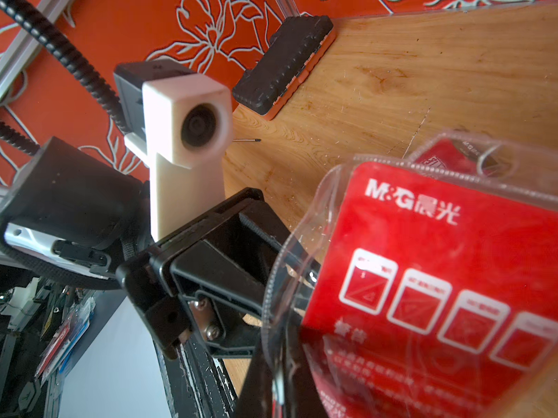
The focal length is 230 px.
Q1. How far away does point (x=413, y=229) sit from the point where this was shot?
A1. 7.4 centimetres

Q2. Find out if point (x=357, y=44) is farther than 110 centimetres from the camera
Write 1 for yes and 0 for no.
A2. 0

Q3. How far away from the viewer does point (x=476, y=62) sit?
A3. 35.7 centimetres

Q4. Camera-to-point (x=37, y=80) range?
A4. 52.3 centimetres

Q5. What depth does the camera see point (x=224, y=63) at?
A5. 72.0 centimetres

